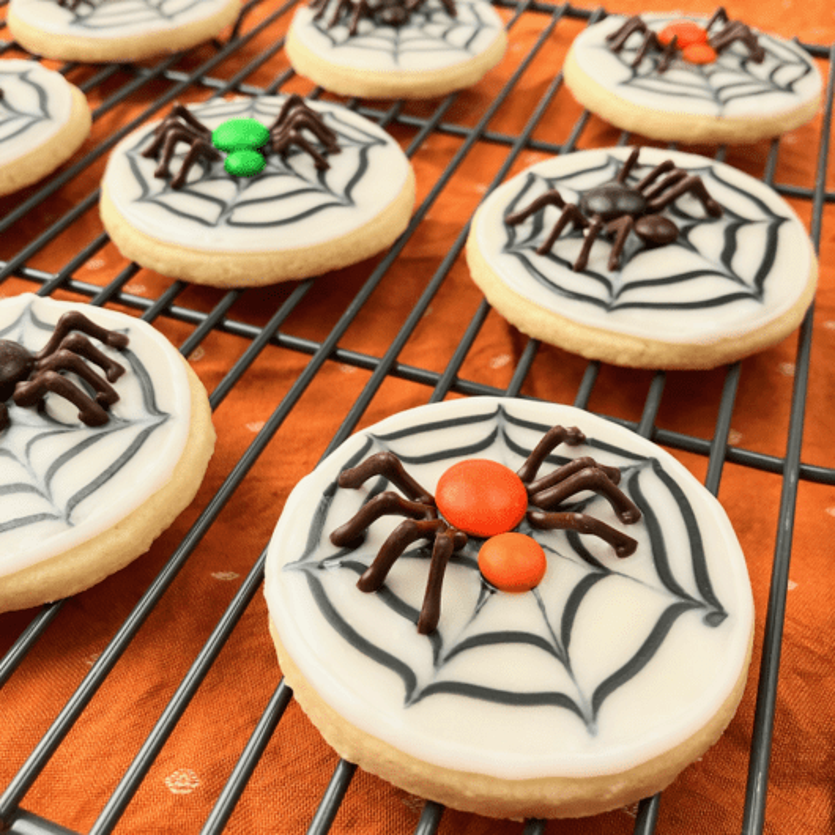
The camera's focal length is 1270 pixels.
the orange candy at column 481, row 497 how wide
In centimeters, please. Tell me briefly.
I'd estimate 1.5 cm.
What would you say the width of the cookie at column 511, row 610 is, in centimeters? Tell me briefly.
I'd put it at 7.4 cm.
Determine the length of the green candy at column 240, row 134. In centimeters, please. Tell me briefly.
around 1.3 cm
which of the green candy at column 240, row 134 and the cookie at column 511, row 610 does the camera see from farther away
Tell me briefly.
The green candy is farther.
How far into the scene is the large chocolate spider at column 482, row 511, counting from the camera, in centimeters? Tell me briefly.
The depth is 19.6 cm.
How far are the orange candy at column 481, row 497 and the green candy at column 240, row 134 from each other, in centimeters? Tell me briefly.
Best guess: 12.3 cm.
what length is the large chocolate spider at column 482, row 511
In centimeters, please. Tell me briefly.
Maybe 4.6 cm.
Taking depth into account, what's the distance between the large chocolate spider at column 482, row 511 and the cookie at column 511, row 610, in centimeters? Tell me briefly.
Approximately 1.6 cm.
